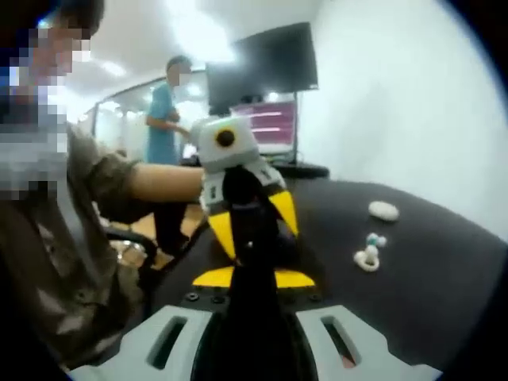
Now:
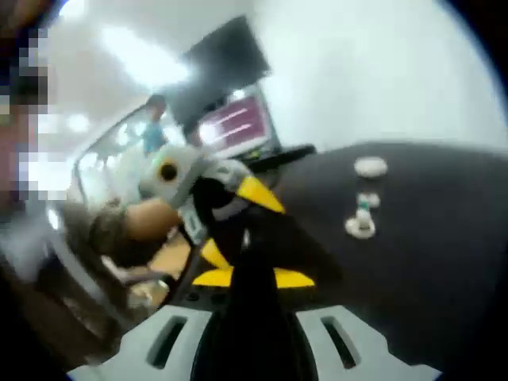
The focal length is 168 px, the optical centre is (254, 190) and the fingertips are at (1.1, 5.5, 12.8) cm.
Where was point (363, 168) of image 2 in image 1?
[376, 208]
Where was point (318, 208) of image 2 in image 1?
[328, 232]
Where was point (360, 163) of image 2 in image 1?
[374, 202]
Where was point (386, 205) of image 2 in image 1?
[391, 248]
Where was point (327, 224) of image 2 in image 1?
[336, 249]
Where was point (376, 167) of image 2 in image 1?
[389, 211]
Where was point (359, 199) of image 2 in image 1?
[368, 236]
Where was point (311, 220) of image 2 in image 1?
[321, 241]
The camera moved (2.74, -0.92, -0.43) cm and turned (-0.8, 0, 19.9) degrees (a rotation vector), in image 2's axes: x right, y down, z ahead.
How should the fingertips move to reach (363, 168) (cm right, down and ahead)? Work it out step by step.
Match in image 1: (376, 208)
Lens distortion: too large to triangulate
Depth ≈ 23.8 cm
Right of the camera ≈ 18.4 cm
Down from the camera ≈ -3.7 cm
From the fingertips = (right, down, depth) − fingertips = (18.4, -3.7, 23.8) − (1.1, 5.5, 12.8) = (17.3, -9.2, 11.0) cm
Between the fingers? no
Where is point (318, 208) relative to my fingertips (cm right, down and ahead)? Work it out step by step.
Match in image 1: (328, 232)
Lens distortion: too large to triangulate
Depth ≈ 21.1 cm
Right of the camera ≈ 8.5 cm
Down from the camera ≈ 2.3 cm
From the fingertips = (right, down, depth) − fingertips = (8.5, 2.3, 21.1) − (1.1, 5.5, 12.8) = (7.4, -3.2, 8.3) cm
Between the fingers? no
